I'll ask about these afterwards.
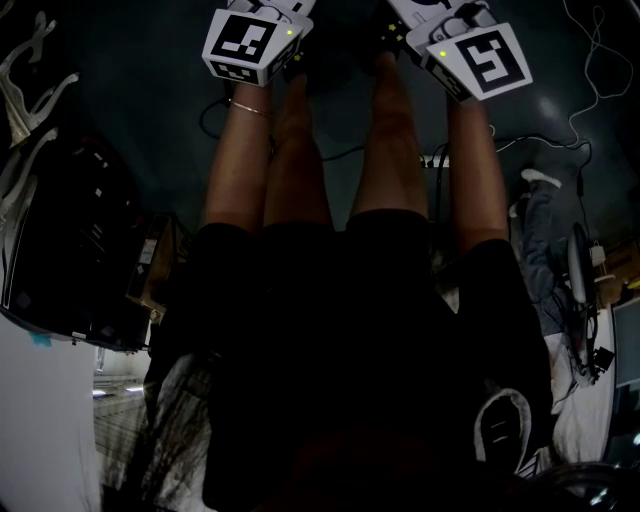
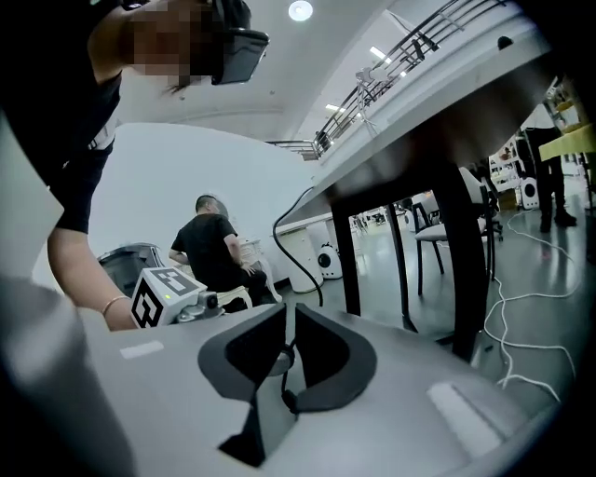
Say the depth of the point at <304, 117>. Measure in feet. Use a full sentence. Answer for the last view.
The z-distance from the camera to the point at <304, 117> is 14.6 ft.
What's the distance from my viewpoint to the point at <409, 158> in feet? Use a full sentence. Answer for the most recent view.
The point at <409, 158> has a depth from the camera of 0.5 ft.
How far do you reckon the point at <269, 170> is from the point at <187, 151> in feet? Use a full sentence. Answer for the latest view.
The distance from the point at <269, 170> to the point at <187, 151> is 4.3 ft.
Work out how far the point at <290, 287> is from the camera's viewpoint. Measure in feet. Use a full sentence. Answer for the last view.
The z-distance from the camera to the point at <290, 287> is 6.2 ft.
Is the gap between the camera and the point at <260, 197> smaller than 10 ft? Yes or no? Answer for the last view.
yes
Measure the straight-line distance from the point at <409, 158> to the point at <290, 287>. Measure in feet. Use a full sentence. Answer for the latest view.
From the point at <409, 158> to the point at <290, 287> it is 6.4 ft.
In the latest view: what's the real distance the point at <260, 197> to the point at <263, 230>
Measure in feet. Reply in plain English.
Straight-line distance, the point at <260, 197> to the point at <263, 230>: 1.7 ft.
